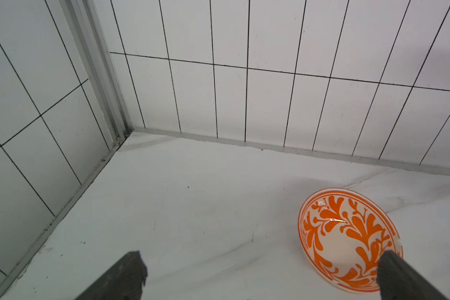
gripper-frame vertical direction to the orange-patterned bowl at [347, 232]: Down.
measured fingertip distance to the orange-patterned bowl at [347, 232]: 27 centimetres.
